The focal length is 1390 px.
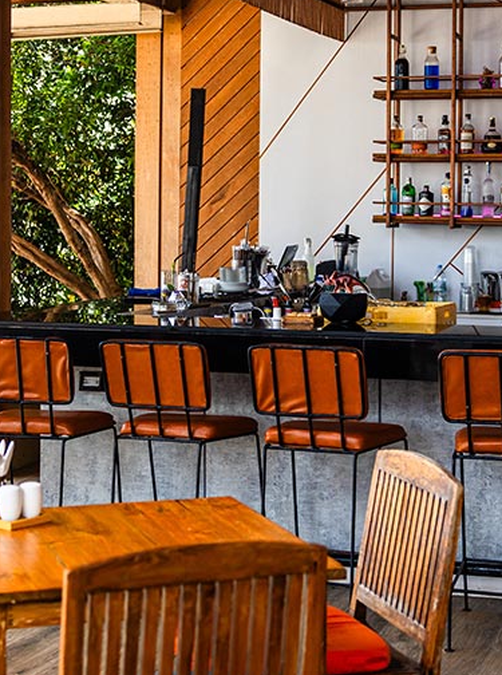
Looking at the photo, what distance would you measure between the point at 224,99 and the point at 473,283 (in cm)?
263

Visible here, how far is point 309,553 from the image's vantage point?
2514mm

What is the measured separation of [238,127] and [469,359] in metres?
5.94

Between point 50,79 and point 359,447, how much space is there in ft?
31.5

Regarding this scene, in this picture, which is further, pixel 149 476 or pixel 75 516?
pixel 149 476

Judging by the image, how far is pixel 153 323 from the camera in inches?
238

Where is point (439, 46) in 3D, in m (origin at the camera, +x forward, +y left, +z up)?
(9.47, -1.29, 1.99)

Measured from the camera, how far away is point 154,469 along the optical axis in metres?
6.19

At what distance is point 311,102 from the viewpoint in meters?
9.81

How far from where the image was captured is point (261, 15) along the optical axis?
10.2 metres

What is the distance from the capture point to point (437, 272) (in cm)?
955

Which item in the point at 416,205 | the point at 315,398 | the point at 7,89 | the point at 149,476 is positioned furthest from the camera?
the point at 416,205

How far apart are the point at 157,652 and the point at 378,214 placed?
24.3ft

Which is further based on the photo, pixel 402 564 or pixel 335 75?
pixel 335 75

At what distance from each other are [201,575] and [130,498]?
382cm

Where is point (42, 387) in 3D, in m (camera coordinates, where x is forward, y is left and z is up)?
(5.76, 0.86, -0.21)

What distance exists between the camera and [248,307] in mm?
6468

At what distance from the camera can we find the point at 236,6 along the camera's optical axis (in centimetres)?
1065

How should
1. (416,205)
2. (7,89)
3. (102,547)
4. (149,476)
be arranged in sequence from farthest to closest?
1. (416,205)
2. (7,89)
3. (149,476)
4. (102,547)

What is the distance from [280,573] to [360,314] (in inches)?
136

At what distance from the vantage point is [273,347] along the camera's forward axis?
527 cm

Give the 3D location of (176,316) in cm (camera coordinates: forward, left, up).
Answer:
(630, 34, 9)
